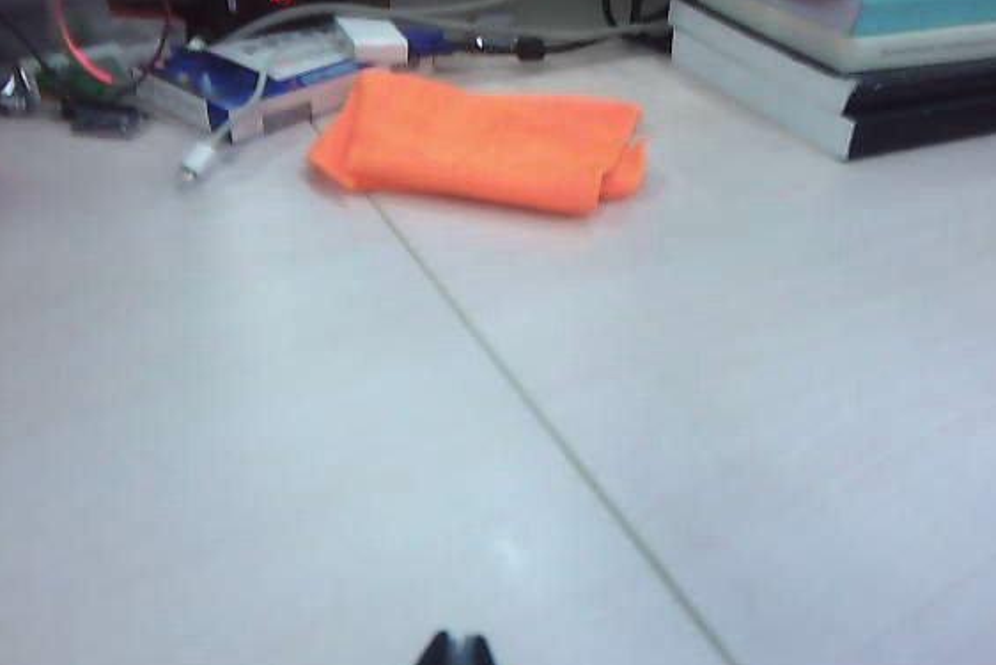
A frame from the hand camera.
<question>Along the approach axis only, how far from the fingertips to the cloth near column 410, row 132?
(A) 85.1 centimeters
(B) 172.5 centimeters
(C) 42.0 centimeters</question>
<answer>C</answer>
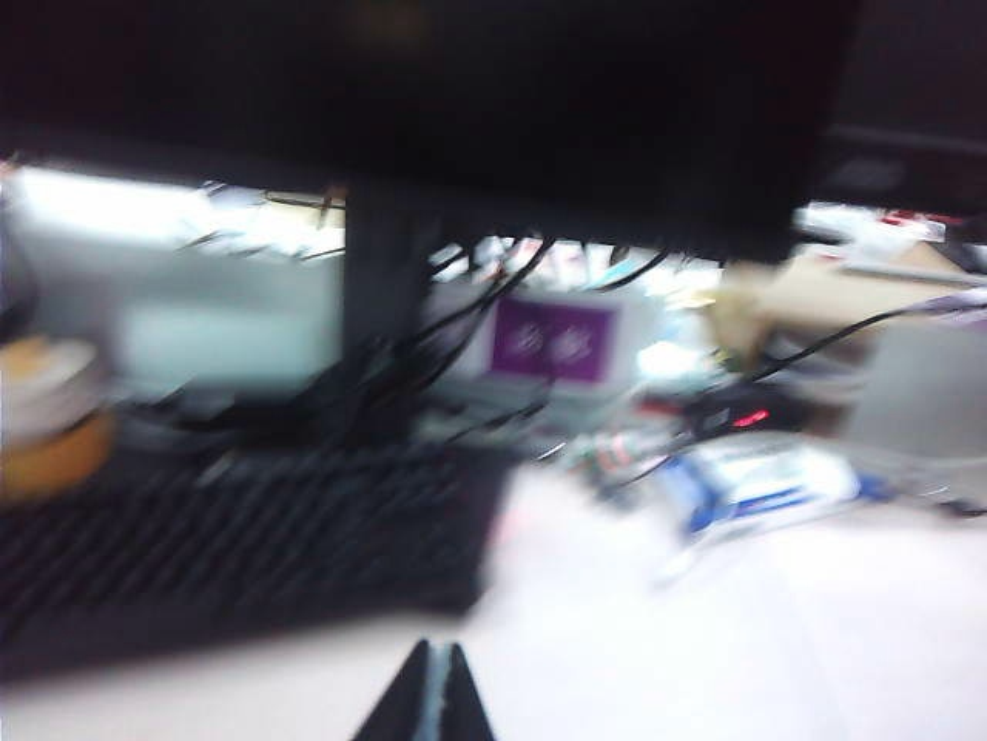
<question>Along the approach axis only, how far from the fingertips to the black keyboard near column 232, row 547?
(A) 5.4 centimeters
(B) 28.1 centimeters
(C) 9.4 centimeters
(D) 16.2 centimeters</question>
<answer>B</answer>
